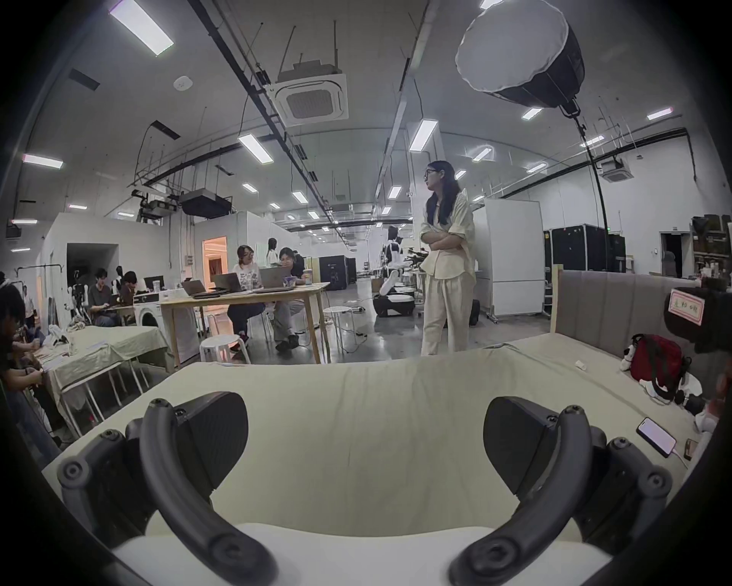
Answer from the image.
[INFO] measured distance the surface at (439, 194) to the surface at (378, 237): 6.21 metres.
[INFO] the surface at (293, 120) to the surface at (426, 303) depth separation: 1.03 metres.
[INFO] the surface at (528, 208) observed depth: 2.46 metres.
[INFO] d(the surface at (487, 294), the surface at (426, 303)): 2.08 metres.
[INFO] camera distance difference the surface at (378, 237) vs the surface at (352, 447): 6.96 metres.
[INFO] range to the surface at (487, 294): 2.96 metres.
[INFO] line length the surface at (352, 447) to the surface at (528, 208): 3.55 metres.
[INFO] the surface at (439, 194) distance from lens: 1.30 metres.
